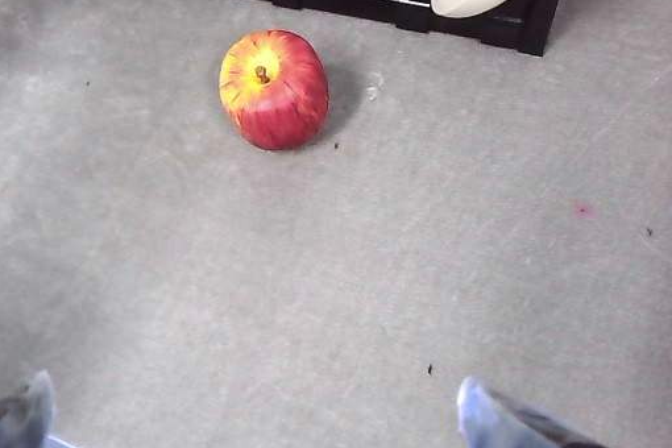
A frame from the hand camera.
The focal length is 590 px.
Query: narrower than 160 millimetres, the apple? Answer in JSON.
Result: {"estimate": true}
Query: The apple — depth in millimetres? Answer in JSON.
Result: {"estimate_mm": 369}
